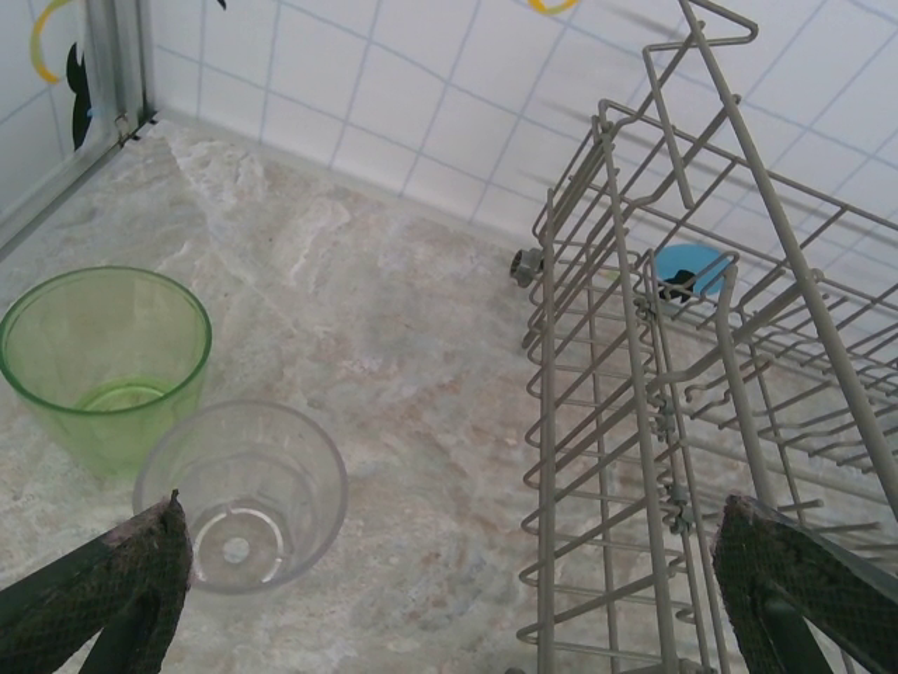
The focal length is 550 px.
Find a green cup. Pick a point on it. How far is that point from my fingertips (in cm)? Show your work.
Where the fingertips would meet: at (455, 529), depth ≈ 9.6 cm
Green cup: at (107, 357), depth ≈ 30.7 cm
Forward = object depth - fingertip depth = 30.7 - 9.6 = 21.1 cm
Right of the fingertips ≈ -19.3 cm
Down from the fingertips ≈ -2.3 cm
Straight-line distance = √(forward² + right² + down²) = √(21.1² + (-19.3)² + (-2.3)²) = 28.7 cm
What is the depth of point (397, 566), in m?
0.316
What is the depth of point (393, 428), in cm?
37.0
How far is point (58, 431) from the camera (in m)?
0.236
